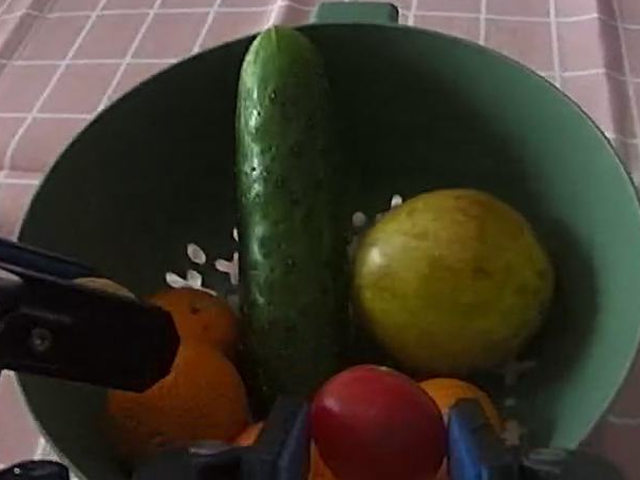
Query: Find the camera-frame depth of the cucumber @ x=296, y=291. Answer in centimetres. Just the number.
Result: 25.2
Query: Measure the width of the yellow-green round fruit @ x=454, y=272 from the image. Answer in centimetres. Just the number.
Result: 6.2
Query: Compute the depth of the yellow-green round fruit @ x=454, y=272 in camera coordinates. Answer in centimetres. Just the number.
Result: 24.2
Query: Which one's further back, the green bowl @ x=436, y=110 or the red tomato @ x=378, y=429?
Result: green bowl
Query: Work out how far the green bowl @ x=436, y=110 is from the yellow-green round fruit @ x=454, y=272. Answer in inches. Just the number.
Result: 3.0
